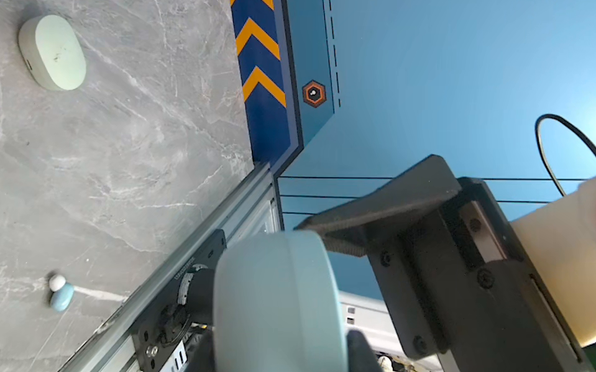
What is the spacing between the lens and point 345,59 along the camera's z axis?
697mm

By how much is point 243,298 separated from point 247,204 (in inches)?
25.01

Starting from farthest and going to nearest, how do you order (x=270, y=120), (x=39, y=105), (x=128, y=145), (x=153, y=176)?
(x=270, y=120)
(x=153, y=176)
(x=128, y=145)
(x=39, y=105)

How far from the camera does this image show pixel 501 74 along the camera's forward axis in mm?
643

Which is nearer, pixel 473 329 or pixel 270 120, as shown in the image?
pixel 473 329

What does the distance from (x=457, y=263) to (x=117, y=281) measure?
0.36 meters

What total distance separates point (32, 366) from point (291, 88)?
0.53m

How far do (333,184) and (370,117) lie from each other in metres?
0.14

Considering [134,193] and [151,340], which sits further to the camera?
[151,340]

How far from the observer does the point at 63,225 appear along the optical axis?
0.38 metres

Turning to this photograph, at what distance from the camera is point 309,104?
747 mm

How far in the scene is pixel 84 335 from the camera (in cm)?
41.1

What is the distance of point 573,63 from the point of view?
611 mm

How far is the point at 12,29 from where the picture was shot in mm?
311

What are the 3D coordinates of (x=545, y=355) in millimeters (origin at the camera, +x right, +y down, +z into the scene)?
(91, 57, 169)

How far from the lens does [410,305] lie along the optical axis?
0.717 ft

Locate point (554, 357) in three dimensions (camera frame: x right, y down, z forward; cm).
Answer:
(9.3, 5.6, 16.6)

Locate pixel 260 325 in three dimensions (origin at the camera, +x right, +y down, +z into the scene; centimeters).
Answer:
(-0.8, 2.5, 8.7)

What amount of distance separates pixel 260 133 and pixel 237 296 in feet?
2.35

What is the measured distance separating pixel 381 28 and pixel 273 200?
0.37 m

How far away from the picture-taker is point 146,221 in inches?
19.02

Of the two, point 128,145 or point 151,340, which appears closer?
point 128,145

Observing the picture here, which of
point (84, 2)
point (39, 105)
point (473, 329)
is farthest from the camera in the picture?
point (84, 2)
